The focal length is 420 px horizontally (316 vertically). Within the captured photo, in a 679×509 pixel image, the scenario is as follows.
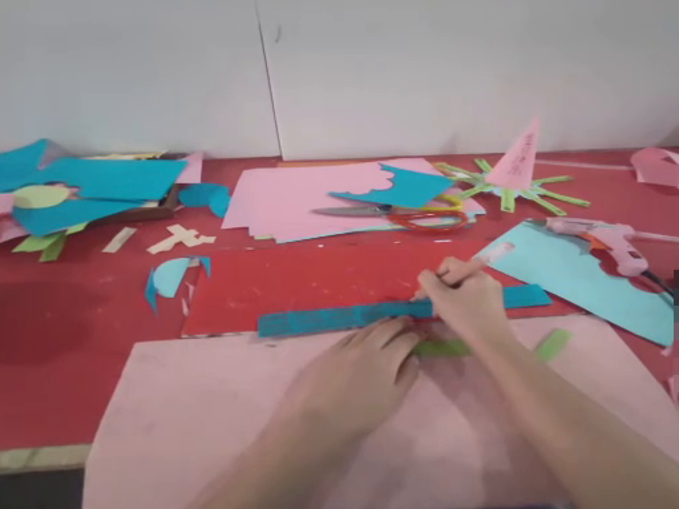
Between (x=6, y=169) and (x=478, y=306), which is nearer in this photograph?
(x=478, y=306)

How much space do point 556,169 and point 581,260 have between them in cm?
29.2

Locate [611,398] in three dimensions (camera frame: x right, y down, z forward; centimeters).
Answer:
(23.0, 16.0, 36.0)

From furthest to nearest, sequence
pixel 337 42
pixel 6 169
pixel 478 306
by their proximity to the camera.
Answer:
pixel 6 169, pixel 337 42, pixel 478 306

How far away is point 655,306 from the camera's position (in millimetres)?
431

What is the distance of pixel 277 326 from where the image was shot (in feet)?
1.37

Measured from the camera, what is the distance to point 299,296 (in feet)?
1.47

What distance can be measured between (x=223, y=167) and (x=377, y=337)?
497 millimetres

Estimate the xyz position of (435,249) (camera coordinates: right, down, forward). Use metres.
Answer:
(0.118, -0.009, 0.512)

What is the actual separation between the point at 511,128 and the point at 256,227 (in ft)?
1.61

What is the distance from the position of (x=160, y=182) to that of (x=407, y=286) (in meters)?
0.43

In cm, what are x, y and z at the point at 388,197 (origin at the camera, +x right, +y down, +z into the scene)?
(7.2, -11.2, 60.6)

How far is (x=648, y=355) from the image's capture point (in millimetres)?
384

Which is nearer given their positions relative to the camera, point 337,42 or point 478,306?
point 478,306

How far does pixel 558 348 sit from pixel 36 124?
0.87m

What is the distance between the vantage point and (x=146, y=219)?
0.58 metres

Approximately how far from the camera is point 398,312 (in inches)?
16.62

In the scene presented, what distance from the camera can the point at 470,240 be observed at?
527mm

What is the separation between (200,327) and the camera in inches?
16.65

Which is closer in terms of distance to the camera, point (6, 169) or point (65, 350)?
point (65, 350)

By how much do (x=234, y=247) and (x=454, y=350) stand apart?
0.986ft

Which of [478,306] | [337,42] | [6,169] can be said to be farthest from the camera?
[6,169]

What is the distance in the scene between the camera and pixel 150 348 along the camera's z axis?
40.2cm
